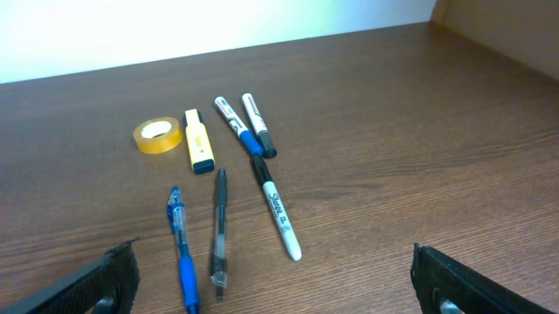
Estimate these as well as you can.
If the blue pen near (175, 208) swapped spots with whatever lies at the centre of the frame, would the centre item head right or left?
=> Left
Looking from the bottom of the picture upward, is the blue pen near (175, 208) seen later than the yellow tape roll near (158, 134)?
=> No
